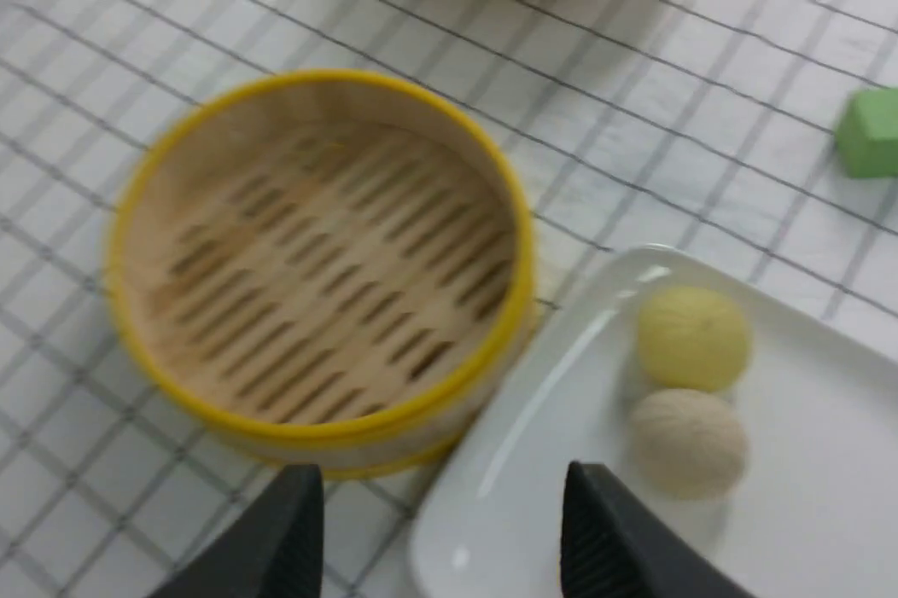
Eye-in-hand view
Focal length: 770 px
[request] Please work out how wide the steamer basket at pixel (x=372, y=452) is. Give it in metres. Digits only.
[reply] 0.231
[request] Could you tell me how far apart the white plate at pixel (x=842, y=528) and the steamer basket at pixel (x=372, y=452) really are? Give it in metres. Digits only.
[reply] 0.219
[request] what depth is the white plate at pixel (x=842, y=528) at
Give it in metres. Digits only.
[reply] 0.356
